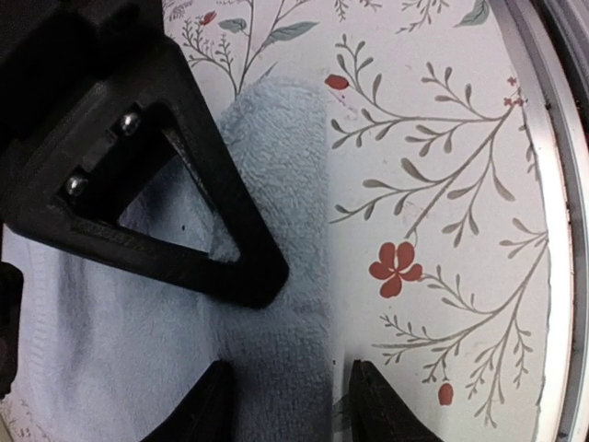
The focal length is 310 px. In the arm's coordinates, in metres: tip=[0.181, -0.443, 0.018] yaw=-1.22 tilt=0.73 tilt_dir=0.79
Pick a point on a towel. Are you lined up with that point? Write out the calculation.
Towel: at (117, 343)
Going straight down, the gripper lands at: (302, 368)
Error right in the image ≈ -0.100 m
Error up in the image ≈ -0.005 m (measured parallel to the ground, though from here the point appears above the landing spot)
Image right, in the arm's axes = (cos(yaw), sin(yaw)) = (cos(-1.22), sin(-1.22)) = (0.344, -0.939)
Image up, in the arm's axes = (-sin(yaw), cos(yaw)) = (0.939, 0.344)
Move = error right · image right + error up · image up = -0.100 · (0.344, -0.939) + (-0.005) · (0.939, 0.344) = (-0.039, 0.092) m
New position = tip + move = (0.181, -0.443) + (-0.039, 0.092) = (0.142, -0.351) m
Distance to move = √((-0.039)² + 0.092²) = 0.100 m
Lined up (within 0.02 m)? 0.100 ≥ 0.02, so no
